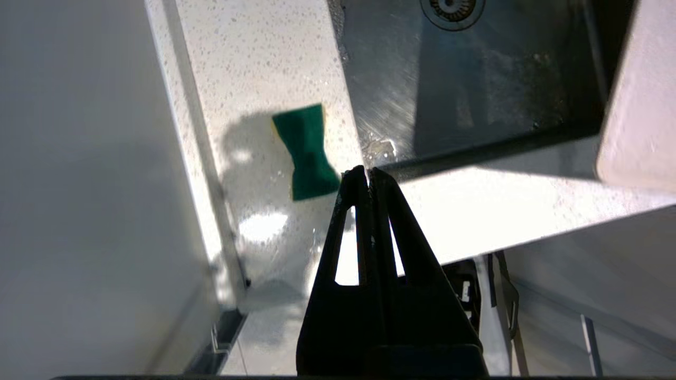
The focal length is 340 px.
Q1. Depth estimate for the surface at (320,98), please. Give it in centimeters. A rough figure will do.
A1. 37

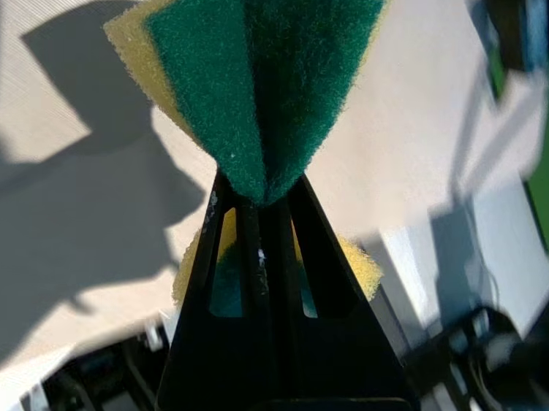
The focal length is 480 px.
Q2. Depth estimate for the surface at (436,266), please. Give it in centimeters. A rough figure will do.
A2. 64

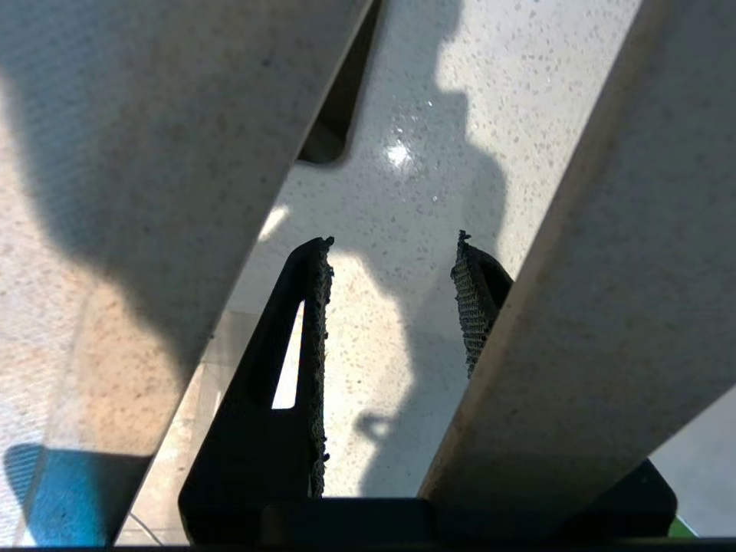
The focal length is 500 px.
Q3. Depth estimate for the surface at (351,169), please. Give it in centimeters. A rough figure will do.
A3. 31

